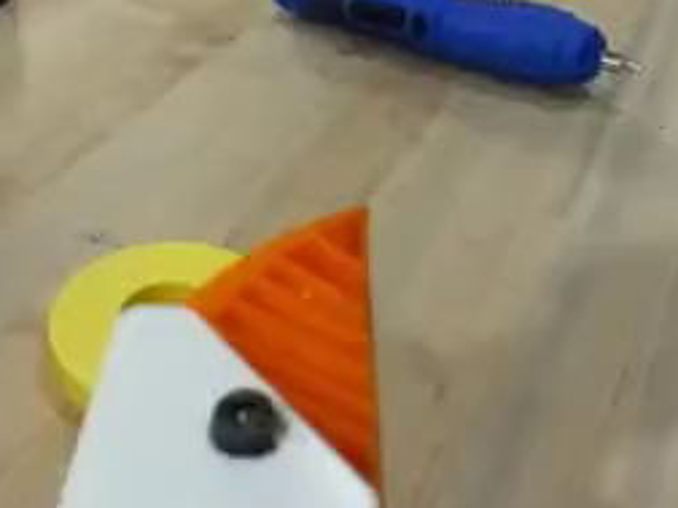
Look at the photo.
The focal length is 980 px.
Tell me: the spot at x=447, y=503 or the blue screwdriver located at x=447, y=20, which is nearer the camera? The spot at x=447, y=503
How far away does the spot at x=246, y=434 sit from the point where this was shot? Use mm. About 128 mm
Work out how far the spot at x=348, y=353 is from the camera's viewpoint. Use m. About 0.154 m
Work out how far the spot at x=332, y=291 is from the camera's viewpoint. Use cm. About 16.7 cm
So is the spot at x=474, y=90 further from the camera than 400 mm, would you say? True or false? True
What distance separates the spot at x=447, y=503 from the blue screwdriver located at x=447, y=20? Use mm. About 308 mm
